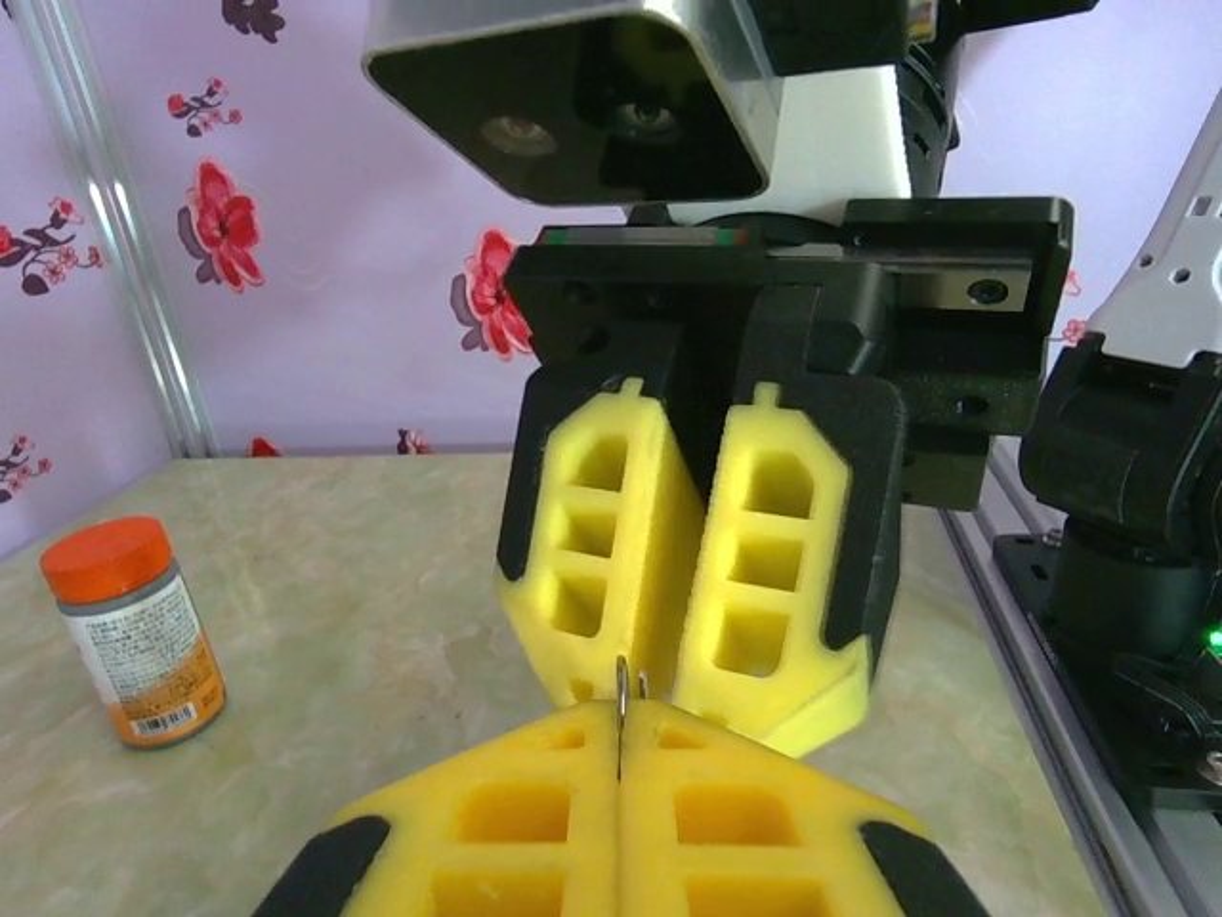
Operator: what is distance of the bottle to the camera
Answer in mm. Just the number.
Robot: 342
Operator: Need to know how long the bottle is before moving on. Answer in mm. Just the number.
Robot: 116
